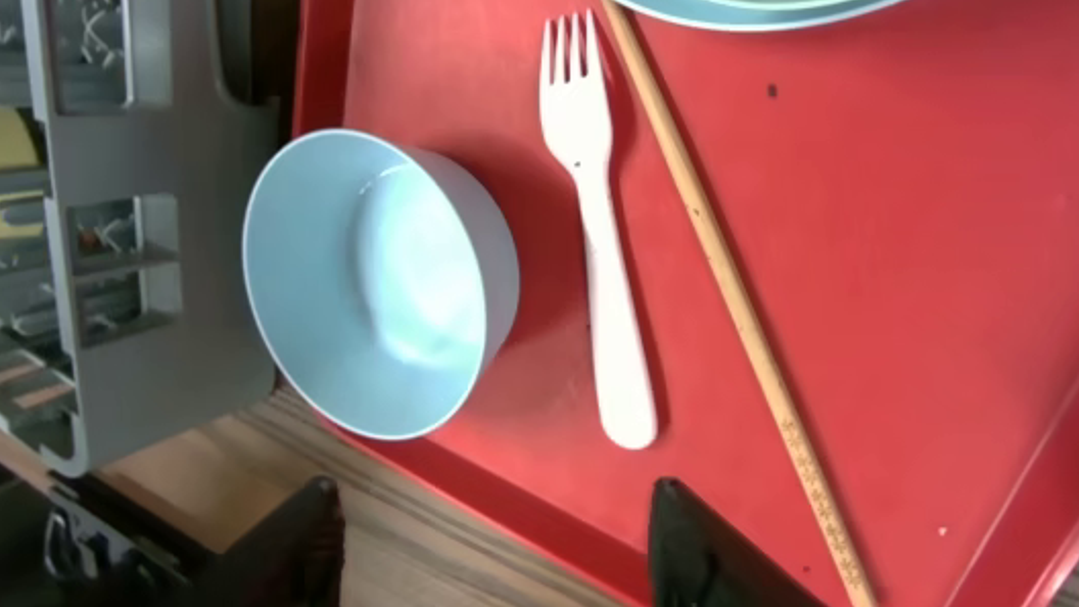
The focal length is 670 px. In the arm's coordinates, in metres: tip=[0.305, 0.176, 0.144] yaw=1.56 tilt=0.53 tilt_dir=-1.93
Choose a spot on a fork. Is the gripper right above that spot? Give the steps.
Fork: pixel (575, 103)
Going straight down, the gripper lands at: (712, 276)
Offset right in the image ≈ -0.049 m
Offset up in the image ≈ 0.054 m
Image right, in the arm's axes = (cos(yaw), sin(yaw)) = (cos(1.56), sin(1.56)) = (0.011, 1.000)
Image up, in the arm's axes = (-sin(yaw), cos(yaw)) = (-1.000, 0.011)
Move = offset right × image right + offset up × image up = -0.049 × (0.011, 1.000) + 0.054 × (-1.000, 0.011) = (-0.055, -0.048) m
New position = tip + move = (0.305, 0.176) + (-0.055, -0.048) = (0.250, 0.128) m
Length of the move = √((-0.055)² + (-0.048)²) = 0.073 m
Lined up (within 0.02 m)? 0.073 ≥ 0.02, so no
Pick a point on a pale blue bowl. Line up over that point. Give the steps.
Pale blue bowl: pixel (381, 260)
Going straight down, the gripper lands at: (712, 276)
Offset right in the image ≈ -0.144 m
Offset up in the image ≈ -0.016 m, after correcting for the viewing angle (in raw pixels, the point is above the landing spot)
Image right, in the arm's axes = (cos(yaw), sin(yaw)) = (cos(1.56), sin(1.56)) = (0.011, 1.000)
Image up, in the arm's axes = (-sin(yaw), cos(yaw)) = (-1.000, 0.011)
Move = offset right × image right + offset up × image up = -0.144 × (0.011, 1.000) + (-0.016) × (-1.000, 0.011) = (0.014, -0.144) m
New position = tip + move = (0.305, 0.176) + (0.014, -0.144) = (0.319, 0.032) m
Length of the move = √(0.014² + (-0.144)²) = 0.145 m
Lined up before the move (within 0.02 m)? 0.145 ≥ 0.02, so no
